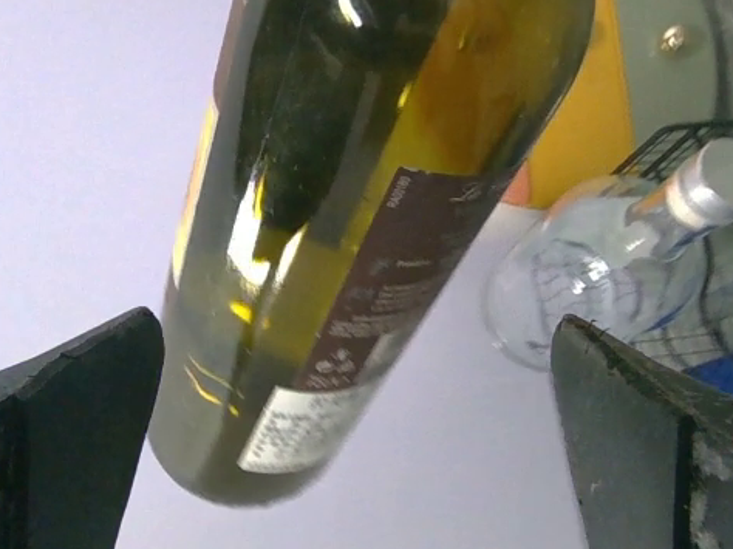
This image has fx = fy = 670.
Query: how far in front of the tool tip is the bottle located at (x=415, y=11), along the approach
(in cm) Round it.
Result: That'd be 2cm.
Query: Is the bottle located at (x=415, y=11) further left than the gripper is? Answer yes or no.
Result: No.
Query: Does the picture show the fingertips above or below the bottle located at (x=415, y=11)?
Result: In the picture, the fingertips are below the bottle located at (x=415, y=11).
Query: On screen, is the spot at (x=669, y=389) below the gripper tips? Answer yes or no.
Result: Yes.
